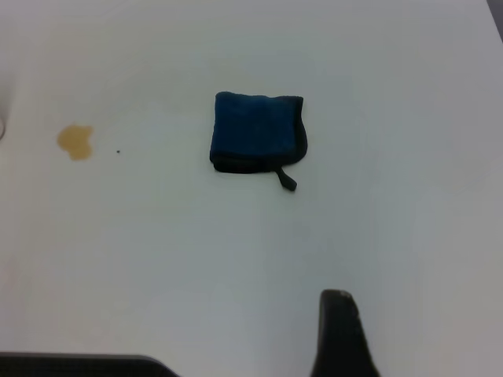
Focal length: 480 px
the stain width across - 1.6 inches
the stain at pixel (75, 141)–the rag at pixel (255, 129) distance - 8.8 inches
